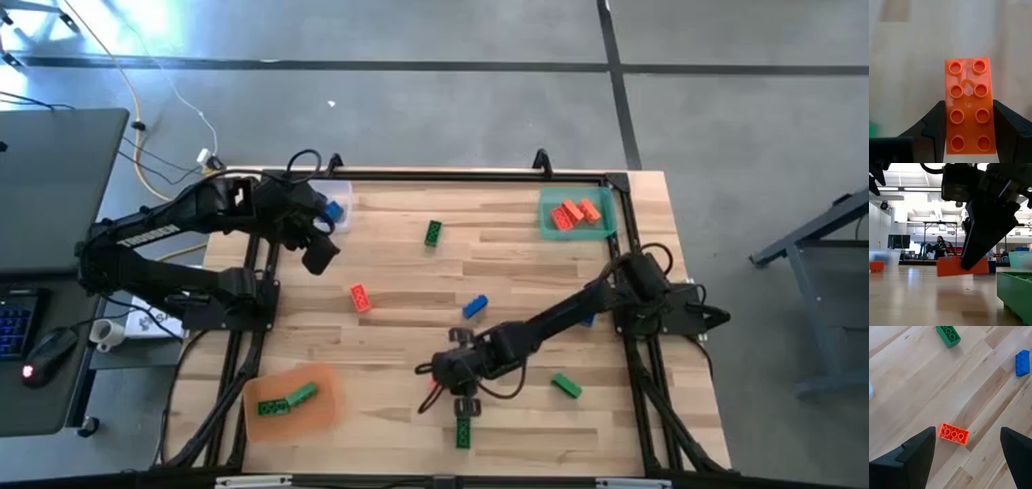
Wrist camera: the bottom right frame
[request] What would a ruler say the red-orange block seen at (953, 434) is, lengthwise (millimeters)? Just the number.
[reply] 66
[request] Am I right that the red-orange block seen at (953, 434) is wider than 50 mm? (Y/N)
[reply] N
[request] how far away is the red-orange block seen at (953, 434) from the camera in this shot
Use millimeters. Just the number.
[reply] 323
